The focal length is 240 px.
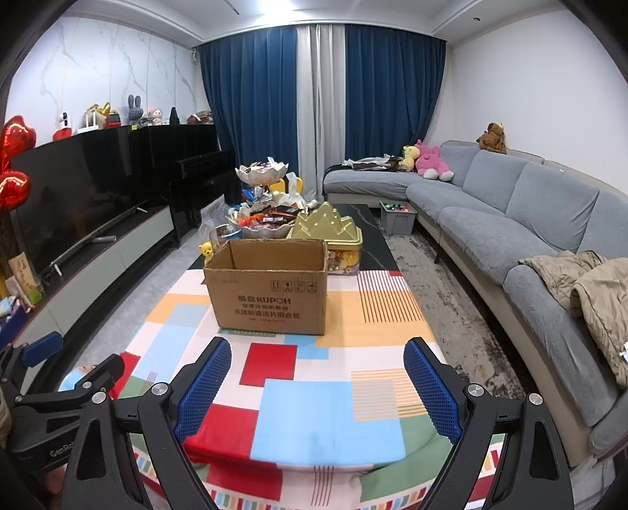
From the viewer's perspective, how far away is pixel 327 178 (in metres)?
2.142

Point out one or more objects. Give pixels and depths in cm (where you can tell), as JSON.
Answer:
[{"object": "beige jacket", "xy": [585, 283]}, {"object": "low bowl", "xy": [267, 225], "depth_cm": 76.8}, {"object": "gold tin", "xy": [327, 230], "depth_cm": 64.1}, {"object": "grey corner sofa", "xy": [522, 219], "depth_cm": 113.9}, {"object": "open brown cardboard box", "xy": [271, 288], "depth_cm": 43.2}, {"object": "patchwork cloth", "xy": [325, 388], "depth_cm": 38.2}]

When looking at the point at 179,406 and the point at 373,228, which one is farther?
the point at 373,228

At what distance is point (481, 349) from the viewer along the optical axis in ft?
2.850

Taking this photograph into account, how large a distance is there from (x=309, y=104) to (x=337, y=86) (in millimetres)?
410

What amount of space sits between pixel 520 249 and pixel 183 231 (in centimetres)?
254.6

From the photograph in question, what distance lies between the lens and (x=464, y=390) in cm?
7.2

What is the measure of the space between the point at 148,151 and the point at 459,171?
285.2 cm

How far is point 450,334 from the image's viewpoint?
97.4cm

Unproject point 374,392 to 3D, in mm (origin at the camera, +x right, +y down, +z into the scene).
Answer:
(97, 209, 368)

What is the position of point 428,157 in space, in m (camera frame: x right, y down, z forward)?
(1.186, -1.208, 2.185)

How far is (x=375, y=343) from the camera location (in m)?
0.466

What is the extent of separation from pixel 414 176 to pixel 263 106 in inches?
74.33

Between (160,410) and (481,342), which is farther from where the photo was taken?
(481,342)

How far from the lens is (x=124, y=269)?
47.57 inches

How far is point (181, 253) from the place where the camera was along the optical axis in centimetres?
179.4

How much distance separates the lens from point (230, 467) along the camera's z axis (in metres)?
0.274

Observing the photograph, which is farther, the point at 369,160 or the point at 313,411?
the point at 369,160
